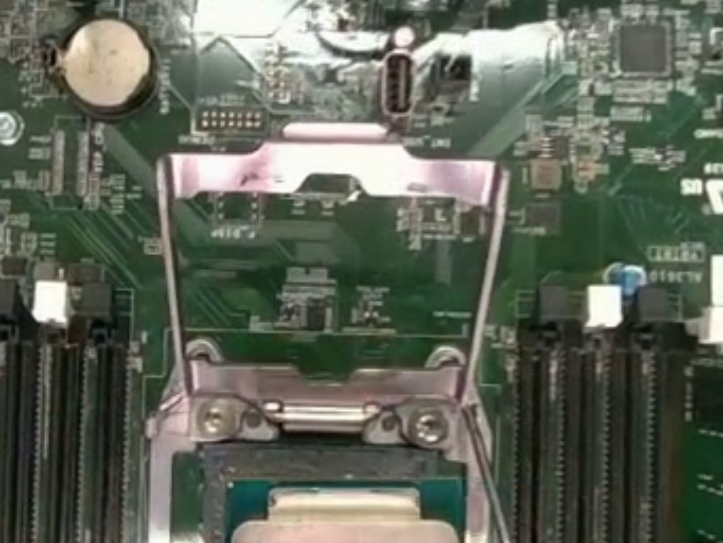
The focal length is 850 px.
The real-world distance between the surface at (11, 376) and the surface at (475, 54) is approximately 5.0 inches.
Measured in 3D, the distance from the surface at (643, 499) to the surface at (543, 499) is 0.8 inches.
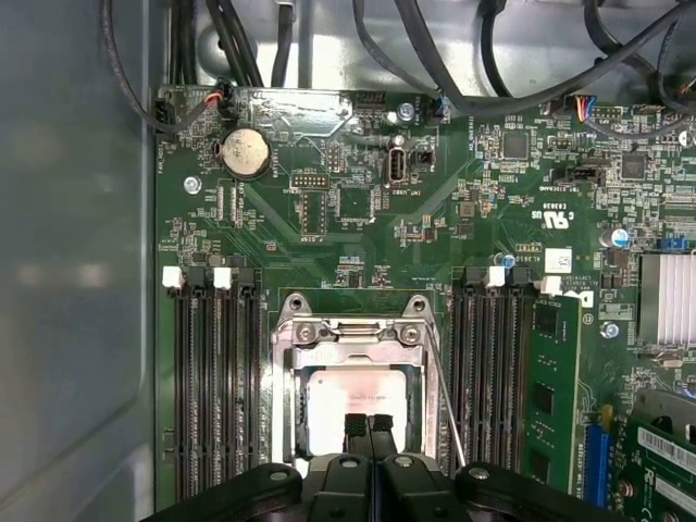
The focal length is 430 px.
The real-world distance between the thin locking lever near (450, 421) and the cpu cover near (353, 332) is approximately 2.5 inches.
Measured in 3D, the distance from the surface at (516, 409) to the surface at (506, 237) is 3.1 inches.
